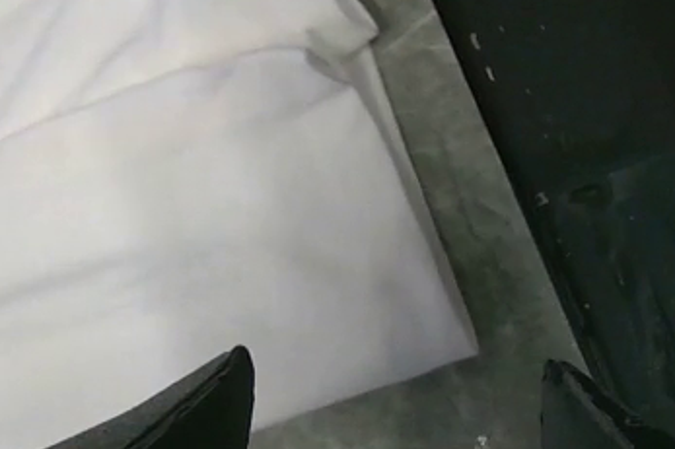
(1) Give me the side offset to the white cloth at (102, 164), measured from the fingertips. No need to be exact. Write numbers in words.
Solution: one hundred three millimetres left
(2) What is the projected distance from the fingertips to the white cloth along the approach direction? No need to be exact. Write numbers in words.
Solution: one hundred ten millimetres
